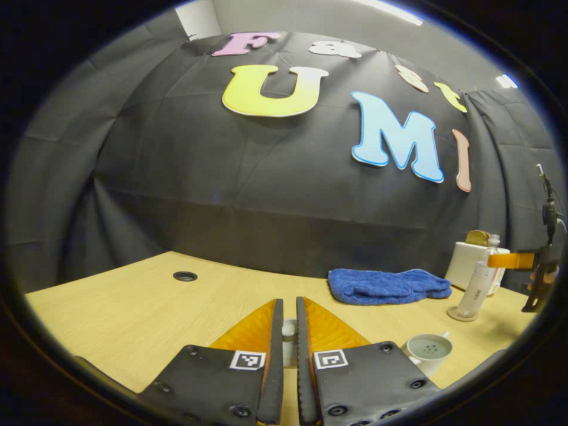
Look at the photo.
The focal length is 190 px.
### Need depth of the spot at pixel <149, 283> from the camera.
~0.290 meters

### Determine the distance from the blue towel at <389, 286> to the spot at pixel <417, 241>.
~0.247 meters

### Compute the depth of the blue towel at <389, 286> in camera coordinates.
~0.378 meters

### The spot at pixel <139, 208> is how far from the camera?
~0.482 meters

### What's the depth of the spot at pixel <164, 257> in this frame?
~0.457 meters

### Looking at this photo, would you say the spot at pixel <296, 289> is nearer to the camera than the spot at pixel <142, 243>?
yep

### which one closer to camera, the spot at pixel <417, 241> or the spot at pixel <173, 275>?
the spot at pixel <173, 275>

